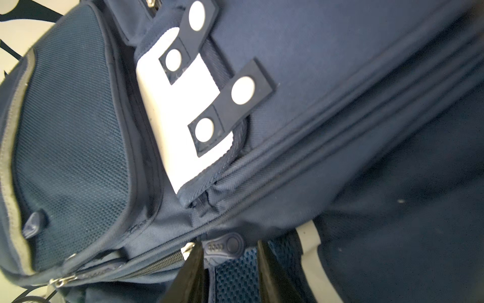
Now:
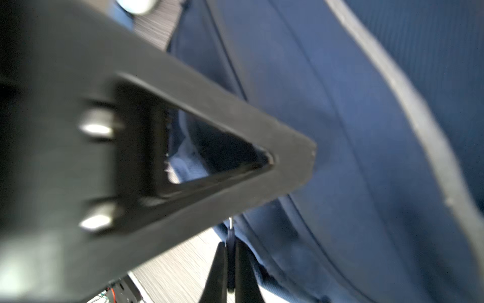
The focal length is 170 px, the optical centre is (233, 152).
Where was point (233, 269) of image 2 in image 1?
on the gripper
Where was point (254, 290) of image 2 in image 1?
on the gripper
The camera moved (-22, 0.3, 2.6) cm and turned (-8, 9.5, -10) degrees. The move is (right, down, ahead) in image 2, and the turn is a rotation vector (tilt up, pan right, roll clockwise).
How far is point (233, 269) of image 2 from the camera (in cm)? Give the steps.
In image 1: it moves with the camera, so can't triangulate
Depth by eye ≈ 7.7 cm
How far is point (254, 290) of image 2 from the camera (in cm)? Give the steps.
In image 1: it moves with the camera, so can't triangulate
Depth by eye ≈ 6.1 cm
